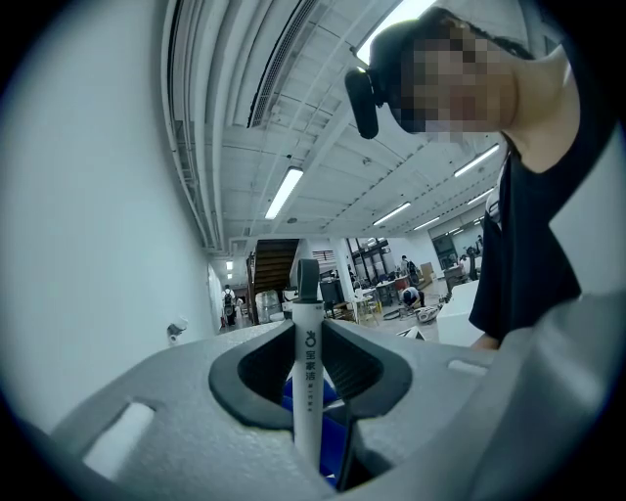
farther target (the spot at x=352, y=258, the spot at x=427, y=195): the spot at x=352, y=258
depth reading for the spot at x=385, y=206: 13 ft
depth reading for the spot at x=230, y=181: 6 ft
